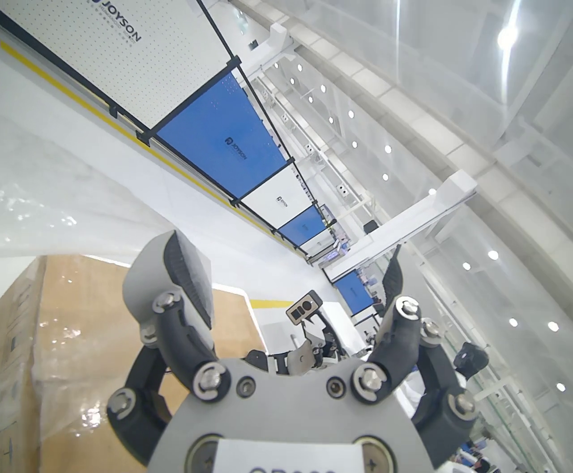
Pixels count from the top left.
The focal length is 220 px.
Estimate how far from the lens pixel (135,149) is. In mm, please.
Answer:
1825 mm.
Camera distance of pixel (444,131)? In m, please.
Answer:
7.112 m.
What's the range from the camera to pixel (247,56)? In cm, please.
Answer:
894.0 cm.
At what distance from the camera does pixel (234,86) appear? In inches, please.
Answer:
79.9 in.
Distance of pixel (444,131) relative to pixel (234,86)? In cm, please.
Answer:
805.3 cm.
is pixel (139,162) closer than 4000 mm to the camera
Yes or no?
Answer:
Yes.
